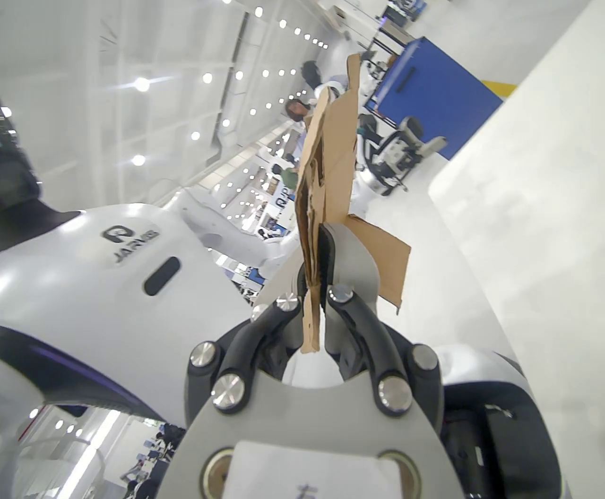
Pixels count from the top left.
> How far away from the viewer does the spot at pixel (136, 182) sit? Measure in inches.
177.7 inches.
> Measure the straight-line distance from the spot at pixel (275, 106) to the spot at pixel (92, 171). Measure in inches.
199.5 inches.
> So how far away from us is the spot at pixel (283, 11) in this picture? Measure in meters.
4.959 meters.
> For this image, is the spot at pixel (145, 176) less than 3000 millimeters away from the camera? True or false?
False.
